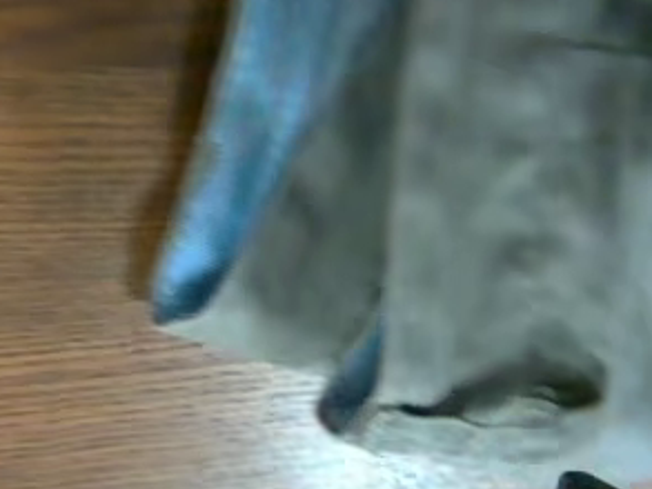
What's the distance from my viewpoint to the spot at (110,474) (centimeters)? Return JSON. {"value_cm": 15}
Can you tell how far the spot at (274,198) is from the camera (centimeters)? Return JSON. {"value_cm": 14}
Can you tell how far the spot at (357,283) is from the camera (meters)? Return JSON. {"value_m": 0.15}
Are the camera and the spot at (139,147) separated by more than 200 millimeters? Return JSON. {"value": false}
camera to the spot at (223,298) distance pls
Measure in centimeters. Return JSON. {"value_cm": 14}
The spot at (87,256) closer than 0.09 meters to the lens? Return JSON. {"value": false}
